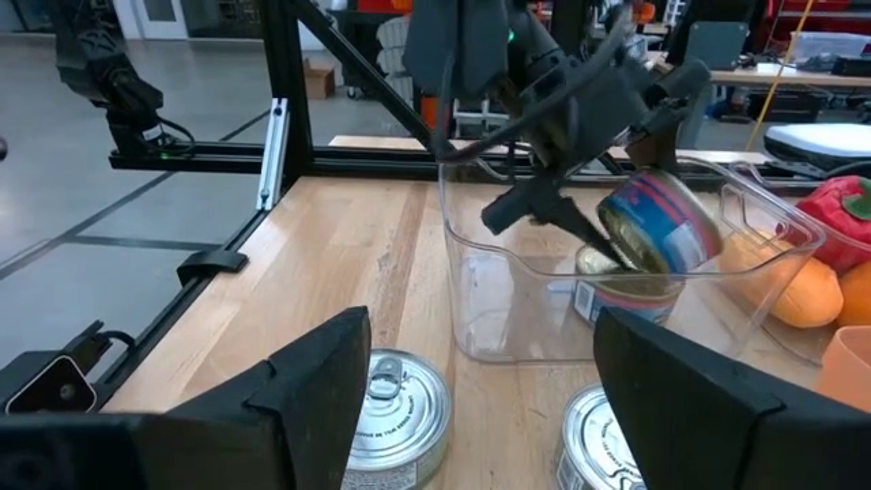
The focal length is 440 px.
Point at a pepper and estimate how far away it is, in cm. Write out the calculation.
Location: (836, 203)
Edges: (833, 178), (833, 268)
Span in pixels = 268 - 178 = 90 px
Physical span: about 7.4 cm
Distance = focal length * physical span / span in pixels = 440 * 7.4 / 90 = 36.2 cm
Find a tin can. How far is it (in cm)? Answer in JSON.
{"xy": [645, 297], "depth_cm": 28.4}
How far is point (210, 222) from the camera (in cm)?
213.4
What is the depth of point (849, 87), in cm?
186.3
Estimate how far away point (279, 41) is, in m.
0.534
